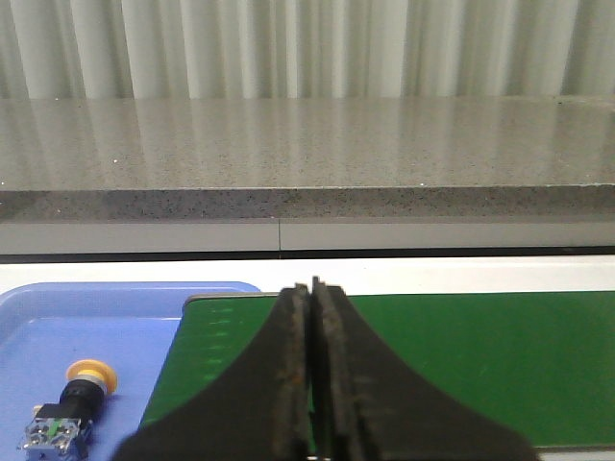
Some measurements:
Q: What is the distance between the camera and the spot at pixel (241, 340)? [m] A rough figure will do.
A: 0.34
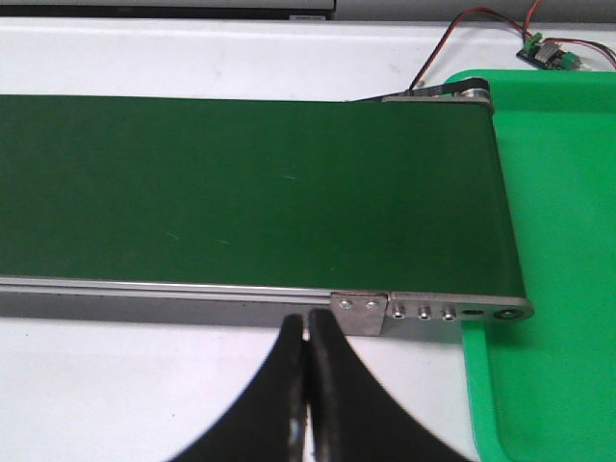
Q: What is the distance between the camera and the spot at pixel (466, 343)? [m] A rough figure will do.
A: 0.30
